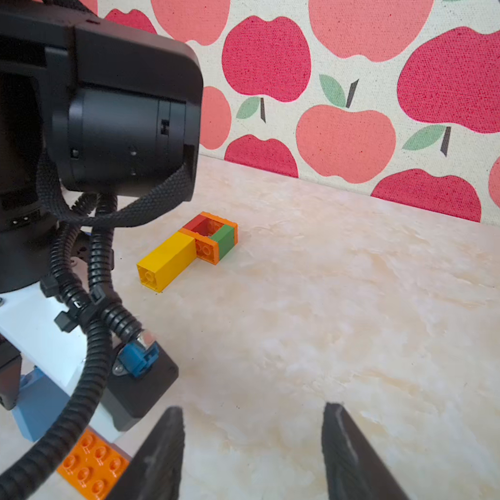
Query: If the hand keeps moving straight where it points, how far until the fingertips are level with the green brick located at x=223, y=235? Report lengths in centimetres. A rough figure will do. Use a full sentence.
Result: For the fingertips to be even with the green brick located at x=223, y=235, the arm must advance 34 centimetres.
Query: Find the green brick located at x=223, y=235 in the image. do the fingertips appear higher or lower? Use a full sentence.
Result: In the image, the fingertips appear lower than the green brick located at x=223, y=235.
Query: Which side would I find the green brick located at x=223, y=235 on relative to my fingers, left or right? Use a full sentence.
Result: In this image, the green brick located at x=223, y=235 sits on the gripper's left.
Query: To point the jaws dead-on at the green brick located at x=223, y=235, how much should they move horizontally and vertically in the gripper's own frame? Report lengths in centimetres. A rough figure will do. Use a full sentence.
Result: The alignment correction needed for the green brick located at x=223, y=235 in the gripper's frame is 4 centimetres left and 11 centimetres down.
